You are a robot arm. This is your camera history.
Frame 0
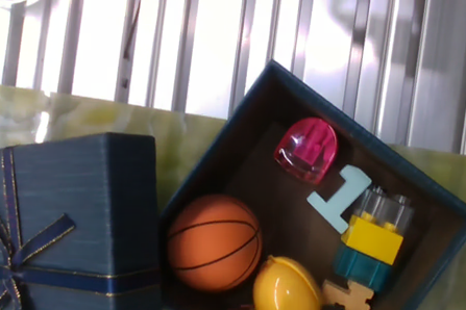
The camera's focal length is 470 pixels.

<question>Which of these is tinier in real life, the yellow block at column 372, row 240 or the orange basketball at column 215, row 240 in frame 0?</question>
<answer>the yellow block</answer>
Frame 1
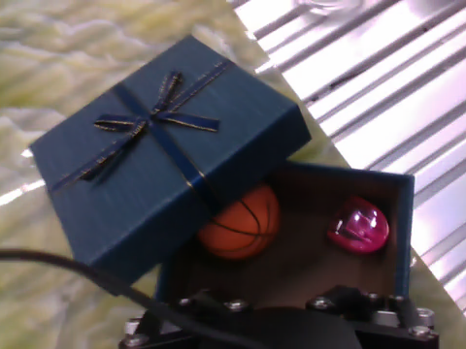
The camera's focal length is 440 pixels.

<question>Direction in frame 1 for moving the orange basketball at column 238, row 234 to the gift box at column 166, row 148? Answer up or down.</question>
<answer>up</answer>
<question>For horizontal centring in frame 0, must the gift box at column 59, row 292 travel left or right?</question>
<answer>right</answer>
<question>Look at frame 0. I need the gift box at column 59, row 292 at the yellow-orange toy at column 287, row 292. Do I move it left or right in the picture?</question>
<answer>right</answer>
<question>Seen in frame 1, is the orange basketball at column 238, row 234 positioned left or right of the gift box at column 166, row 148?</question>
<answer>right</answer>
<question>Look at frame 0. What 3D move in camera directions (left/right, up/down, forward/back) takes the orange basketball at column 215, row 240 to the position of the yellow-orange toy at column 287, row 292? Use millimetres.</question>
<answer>right 41 millimeters; down 36 millimeters; forward 24 millimeters</answer>
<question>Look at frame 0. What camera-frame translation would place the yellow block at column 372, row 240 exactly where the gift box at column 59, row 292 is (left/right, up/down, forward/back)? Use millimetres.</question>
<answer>left 174 millimeters; down 21 millimeters; back 50 millimeters</answer>
